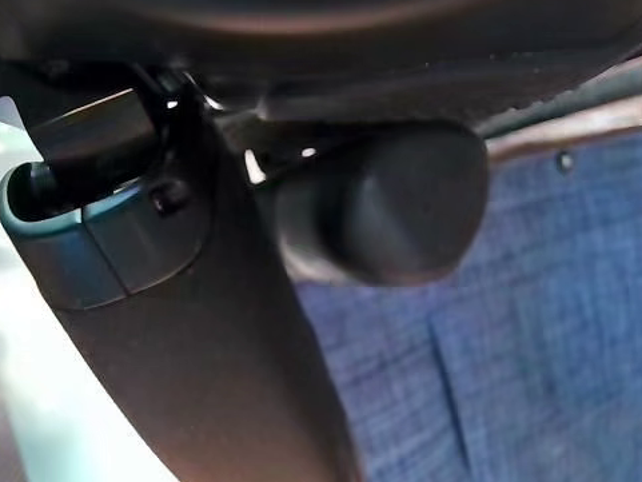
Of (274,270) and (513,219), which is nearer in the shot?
(274,270)

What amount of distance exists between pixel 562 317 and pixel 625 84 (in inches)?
6.69

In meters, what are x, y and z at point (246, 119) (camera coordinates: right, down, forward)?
(-0.016, -0.026, 0.088)

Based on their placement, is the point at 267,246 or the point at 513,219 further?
the point at 513,219

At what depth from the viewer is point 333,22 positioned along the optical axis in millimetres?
44

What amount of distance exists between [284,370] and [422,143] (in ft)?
0.144

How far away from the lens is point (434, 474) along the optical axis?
0.808 ft

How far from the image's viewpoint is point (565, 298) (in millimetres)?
316

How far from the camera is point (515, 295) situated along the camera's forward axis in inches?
11.63

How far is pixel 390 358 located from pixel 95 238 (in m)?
0.220

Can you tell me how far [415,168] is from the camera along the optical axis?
0.071m

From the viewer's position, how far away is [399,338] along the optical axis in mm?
249

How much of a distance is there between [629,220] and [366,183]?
36.7 cm

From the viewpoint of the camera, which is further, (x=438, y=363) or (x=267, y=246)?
(x=438, y=363)

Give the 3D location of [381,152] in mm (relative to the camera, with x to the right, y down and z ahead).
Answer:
(10, -14, 70)

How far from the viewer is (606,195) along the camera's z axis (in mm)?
347

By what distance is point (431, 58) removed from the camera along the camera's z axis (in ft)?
0.163

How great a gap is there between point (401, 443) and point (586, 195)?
0.793ft

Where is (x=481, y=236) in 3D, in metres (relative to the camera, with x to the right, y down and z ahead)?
(0.109, -0.002, 0.290)

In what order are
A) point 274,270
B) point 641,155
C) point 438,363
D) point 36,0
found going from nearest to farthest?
point 36,0 → point 274,270 → point 438,363 → point 641,155

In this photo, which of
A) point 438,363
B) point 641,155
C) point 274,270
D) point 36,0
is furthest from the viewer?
point 641,155

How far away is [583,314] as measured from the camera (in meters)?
0.322

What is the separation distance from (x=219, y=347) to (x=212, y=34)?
0.040 metres
